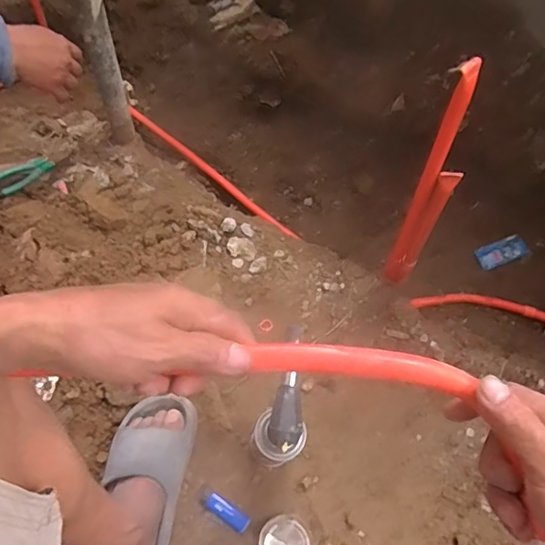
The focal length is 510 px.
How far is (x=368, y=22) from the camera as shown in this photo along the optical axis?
127.6 centimetres

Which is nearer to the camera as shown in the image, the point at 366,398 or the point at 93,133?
the point at 366,398

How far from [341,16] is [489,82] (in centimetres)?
40.5

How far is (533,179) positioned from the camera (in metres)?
1.189

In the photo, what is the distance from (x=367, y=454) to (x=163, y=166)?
2.273ft

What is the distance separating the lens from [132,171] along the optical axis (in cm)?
105.5

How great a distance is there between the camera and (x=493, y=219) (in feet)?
4.041

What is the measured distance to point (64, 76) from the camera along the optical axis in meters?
0.848

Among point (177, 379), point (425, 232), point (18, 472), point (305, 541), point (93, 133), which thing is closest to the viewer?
point (177, 379)

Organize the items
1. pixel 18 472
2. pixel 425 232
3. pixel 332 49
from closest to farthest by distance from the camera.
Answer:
pixel 18 472 → pixel 425 232 → pixel 332 49

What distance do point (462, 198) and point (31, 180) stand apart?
96.9cm

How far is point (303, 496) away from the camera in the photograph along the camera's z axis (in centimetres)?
76.7

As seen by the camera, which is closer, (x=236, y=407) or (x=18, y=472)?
(x=18, y=472)

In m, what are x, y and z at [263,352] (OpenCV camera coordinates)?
(-0.006, 0.054, 0.343)

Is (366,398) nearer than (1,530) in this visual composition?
No

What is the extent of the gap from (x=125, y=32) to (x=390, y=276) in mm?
1133

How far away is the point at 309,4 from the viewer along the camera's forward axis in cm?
142.1

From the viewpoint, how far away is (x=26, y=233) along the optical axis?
0.814 meters

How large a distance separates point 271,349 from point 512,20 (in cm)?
125.0

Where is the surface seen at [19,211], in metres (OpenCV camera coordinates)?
(-0.412, -0.099, 0.832)

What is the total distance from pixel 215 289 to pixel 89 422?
28.9cm

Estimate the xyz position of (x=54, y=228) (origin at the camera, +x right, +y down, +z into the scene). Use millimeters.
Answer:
(-360, -73, 841)

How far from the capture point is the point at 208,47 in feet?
4.795
